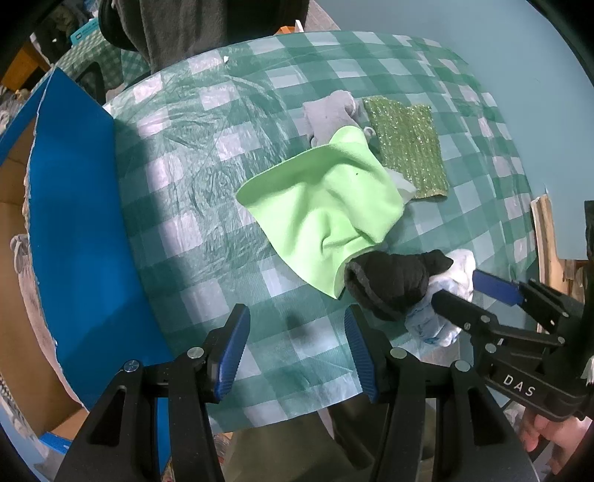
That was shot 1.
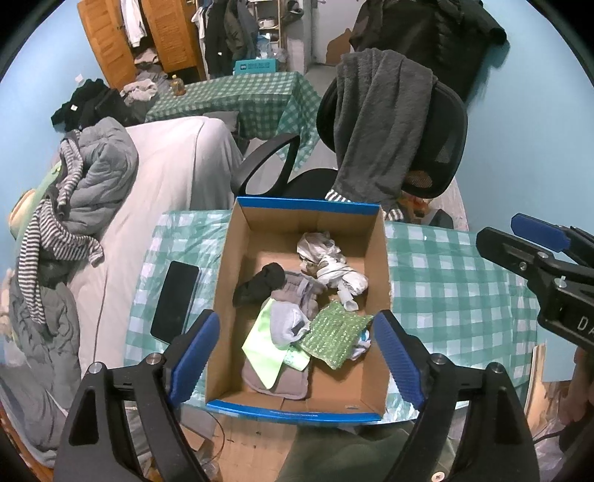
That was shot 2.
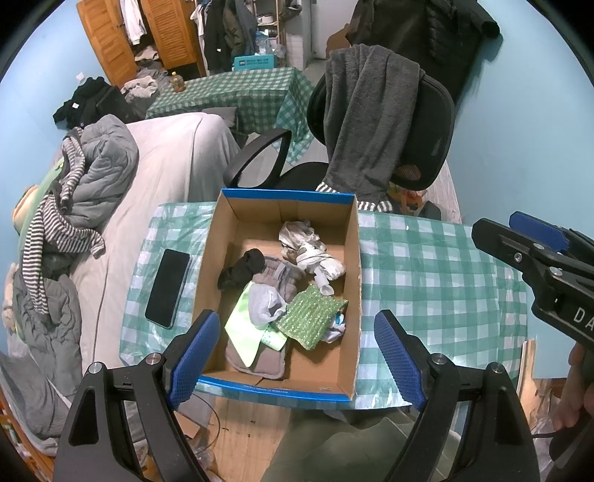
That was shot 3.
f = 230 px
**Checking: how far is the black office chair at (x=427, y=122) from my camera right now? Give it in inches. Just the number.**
18.5

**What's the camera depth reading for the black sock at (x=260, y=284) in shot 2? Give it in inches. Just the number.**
13.5

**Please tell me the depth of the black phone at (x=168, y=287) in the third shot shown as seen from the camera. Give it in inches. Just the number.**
16.0

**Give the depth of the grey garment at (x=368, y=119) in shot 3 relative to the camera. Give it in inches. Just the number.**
21.8

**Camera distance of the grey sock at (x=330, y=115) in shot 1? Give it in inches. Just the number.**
5.3

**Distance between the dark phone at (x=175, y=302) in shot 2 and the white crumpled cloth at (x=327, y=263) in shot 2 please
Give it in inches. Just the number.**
11.3

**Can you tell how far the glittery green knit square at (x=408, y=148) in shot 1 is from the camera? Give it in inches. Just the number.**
6.9

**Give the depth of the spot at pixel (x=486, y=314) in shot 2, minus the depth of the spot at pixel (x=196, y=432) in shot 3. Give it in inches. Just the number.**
-16.3

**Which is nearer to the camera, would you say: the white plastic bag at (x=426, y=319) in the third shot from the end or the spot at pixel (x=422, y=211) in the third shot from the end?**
white plastic bag at (x=426, y=319) in the third shot from the end

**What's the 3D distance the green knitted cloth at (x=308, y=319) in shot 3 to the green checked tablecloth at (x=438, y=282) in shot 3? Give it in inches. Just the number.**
11.2

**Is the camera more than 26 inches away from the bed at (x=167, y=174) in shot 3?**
yes

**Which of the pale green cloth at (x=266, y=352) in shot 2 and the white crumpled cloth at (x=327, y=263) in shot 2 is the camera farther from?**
white crumpled cloth

